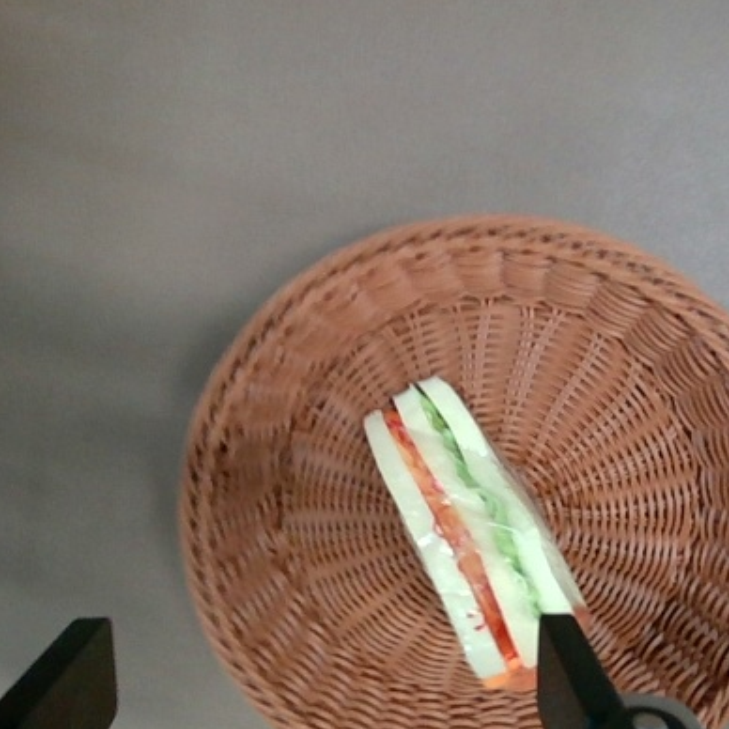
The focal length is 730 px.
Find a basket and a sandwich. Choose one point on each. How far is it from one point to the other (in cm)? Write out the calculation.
Basket: pixel (628, 399), depth ~ 36.6 cm
Sandwich: pixel (495, 564), depth ~ 28.4 cm
Gap across the image ~ 9.8 cm
Depth gap = 36.6 - 28.4 = 8.2 cm
Distance = sqrt(gap across the image**2 + depth gap**2) = sqrt(9.8**2 + 8.2**2) = 12.8 cm
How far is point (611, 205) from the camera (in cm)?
36.4
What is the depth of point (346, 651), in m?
0.402
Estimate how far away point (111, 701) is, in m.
0.142
